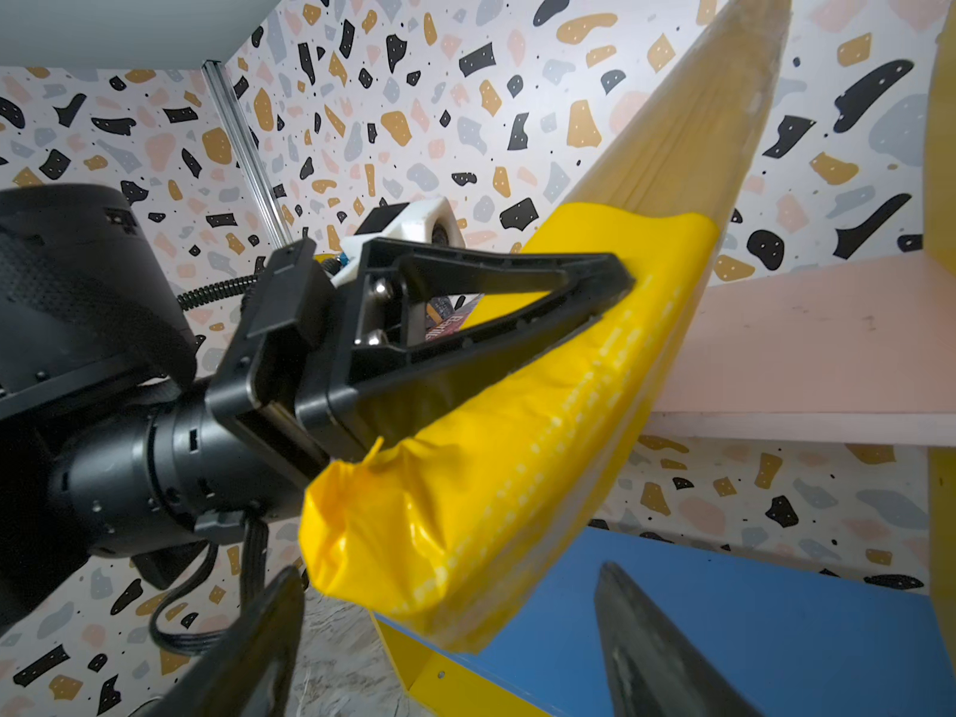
If you kept only the pixel columns with index above width / 2, would the part of the blue board located at (819, 643) still be visible?
Answer:
Yes
Pushing the blue board located at (819, 643) from its left side in the image, would it travel toward the middle or the edge of the photo?
Answer:
The edge
